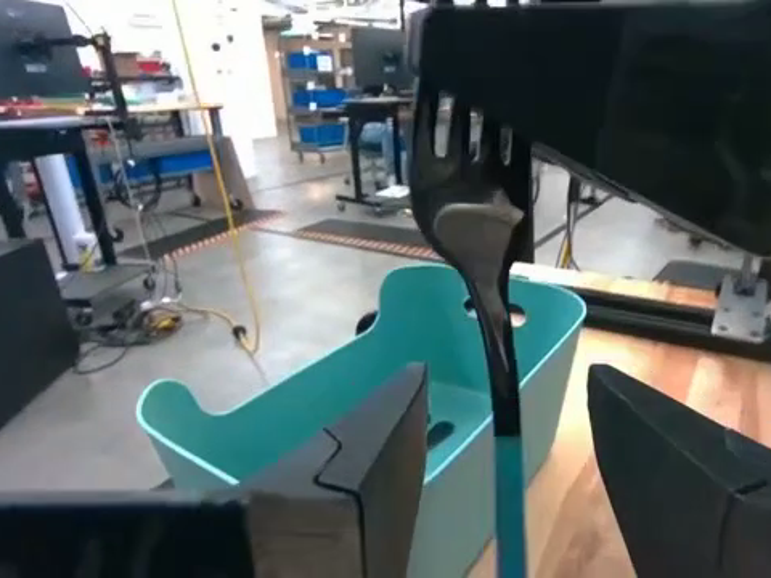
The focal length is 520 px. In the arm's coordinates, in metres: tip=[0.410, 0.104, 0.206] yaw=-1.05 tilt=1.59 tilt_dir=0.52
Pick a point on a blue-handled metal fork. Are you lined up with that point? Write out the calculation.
Blue-handled metal fork: pixel (481, 275)
Where the gripper would land if lowered vertically: (510, 384)
Offset right in the image ≈ -0.006 m
Offset up in the image ≈ 0.013 m
Image right, in the arm's axes = (cos(yaw), sin(yaw)) = (cos(-1.05), sin(-1.05)) = (0.498, -0.867)
Image up, in the arm's axes = (-sin(yaw), cos(yaw)) = (0.867, 0.498)
Move = offset right · image right + offset up · image up = -0.006 · (0.498, -0.867) + 0.013 · (0.867, 0.498) = (0.008, 0.012) m
New position = tip + move = (0.410, 0.104) + (0.008, 0.012) = (0.418, 0.116) m
Length of the move = √(0.008² + 0.012²) = 0.014 m
Lined up (within 0.02 m)? 0.014 < 0.02, so yes
